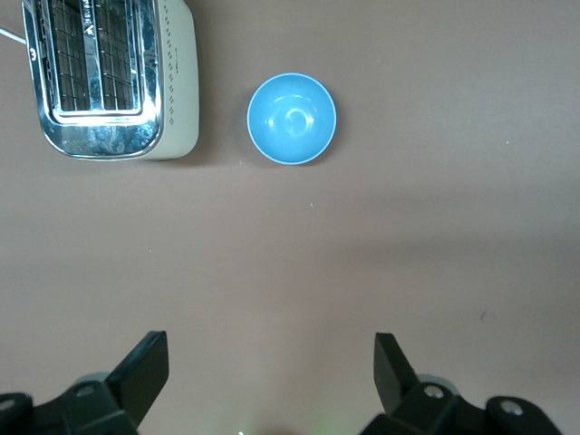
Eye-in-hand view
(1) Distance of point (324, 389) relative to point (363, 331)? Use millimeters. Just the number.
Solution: 139
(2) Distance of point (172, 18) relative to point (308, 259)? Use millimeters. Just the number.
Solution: 415
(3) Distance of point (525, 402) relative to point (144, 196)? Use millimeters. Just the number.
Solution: 614
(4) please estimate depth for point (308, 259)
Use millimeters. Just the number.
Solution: 625
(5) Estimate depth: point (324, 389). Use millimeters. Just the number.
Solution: 668
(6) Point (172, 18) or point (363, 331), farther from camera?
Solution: point (363, 331)
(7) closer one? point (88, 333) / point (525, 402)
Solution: point (525, 402)
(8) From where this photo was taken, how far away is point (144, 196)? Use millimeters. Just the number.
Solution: 610
